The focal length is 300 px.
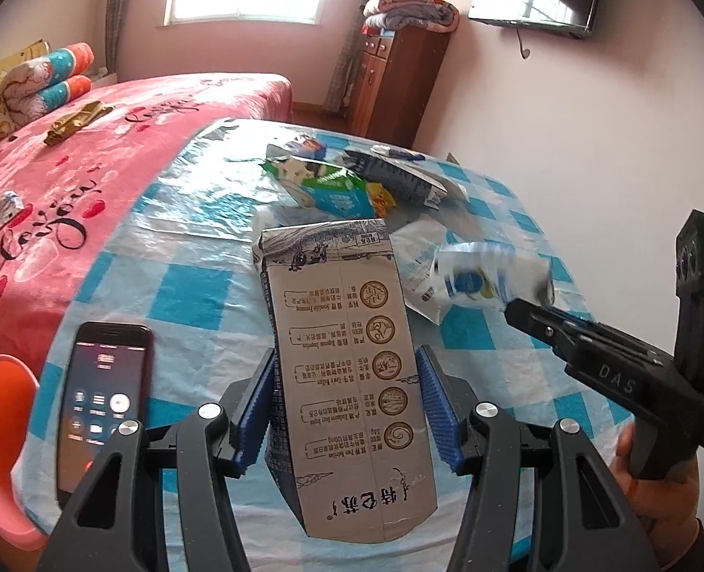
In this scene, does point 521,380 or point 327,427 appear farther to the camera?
point 521,380

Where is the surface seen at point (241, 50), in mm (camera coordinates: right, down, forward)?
(-966, -2059, 1826)

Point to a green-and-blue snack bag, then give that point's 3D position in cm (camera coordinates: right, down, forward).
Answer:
(324, 181), at (-2.3, -8.8, 23.8)

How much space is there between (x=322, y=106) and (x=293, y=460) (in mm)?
2818

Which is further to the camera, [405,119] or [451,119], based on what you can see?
[405,119]

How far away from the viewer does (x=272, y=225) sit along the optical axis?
225 mm

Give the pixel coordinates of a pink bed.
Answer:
(89, 157)

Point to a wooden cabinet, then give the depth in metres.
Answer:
(395, 80), 1.340 metres

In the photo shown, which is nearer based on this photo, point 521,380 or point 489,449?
point 489,449

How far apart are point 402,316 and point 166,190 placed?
295mm

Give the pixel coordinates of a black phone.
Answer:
(100, 397)

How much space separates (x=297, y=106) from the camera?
230.2cm

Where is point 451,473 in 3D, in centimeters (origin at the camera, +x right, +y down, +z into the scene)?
(6.6, 12.5, 15.8)

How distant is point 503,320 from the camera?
0.882 ft

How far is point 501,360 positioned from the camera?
0.767 ft

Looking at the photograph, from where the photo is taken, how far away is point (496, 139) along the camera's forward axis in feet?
2.974

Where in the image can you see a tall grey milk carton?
(347, 349)

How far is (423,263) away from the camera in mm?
254

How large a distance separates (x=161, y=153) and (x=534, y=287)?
0.709 m

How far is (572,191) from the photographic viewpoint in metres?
0.594

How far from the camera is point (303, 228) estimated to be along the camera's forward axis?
4.67 inches

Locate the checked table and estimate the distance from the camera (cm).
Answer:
(185,273), 20.9 cm

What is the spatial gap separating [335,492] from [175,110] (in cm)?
105.3
